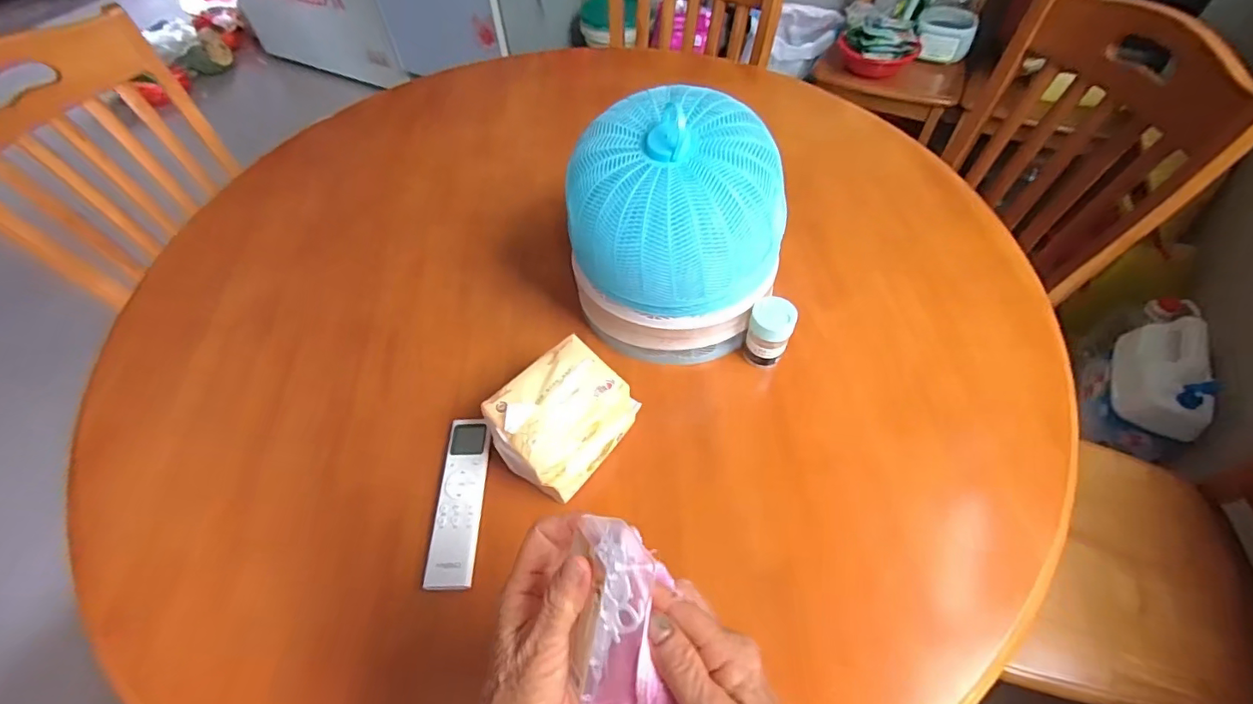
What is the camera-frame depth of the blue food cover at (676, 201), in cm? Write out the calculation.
Edge pixels: (676, 84), (676, 319)
Physical size across the view ≈ 24.4 cm
Size in pixels = 319 - 84 = 235 px
Focal length ≈ 530 px
Distance from the camera = focal length * physical size / size in pixels = 530 * 24.4 / 235 = 55.0 cm
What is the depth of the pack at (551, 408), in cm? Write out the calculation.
Edge pixels: (608, 366), (510, 469)
Physical size across the view ≈ 14.9 cm
Size in pixels = sqrt((608 - 510)^2 + (469 - 366)^2) = 142 px
Distance from the camera = focal length * physical size / size in pixels = 530 * 14.9 / 142 = 55.6 cm
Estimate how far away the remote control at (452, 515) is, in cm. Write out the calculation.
Edge pixels: (470, 419), (446, 590)
Physical size across the view ≈ 18.0 cm
Size in pixels = sqrt((470 - 446)^2 + (590 - 419)^2) = 173 px
Distance from the camera = focal length * physical size / size in pixels = 530 * 18.0 / 173 = 55.1 cm
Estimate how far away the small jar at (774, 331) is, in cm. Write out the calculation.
Edge pixels: (777, 296), (763, 366)
Physical size across the view ≈ 8.3 cm
Size in pixels = sqrt((777 - 763)^2 + (366 - 296)^2) = 71 px
Distance from the camera = focal length * physical size / size in pixels = 530 * 8.3 / 71 = 62.0 cm
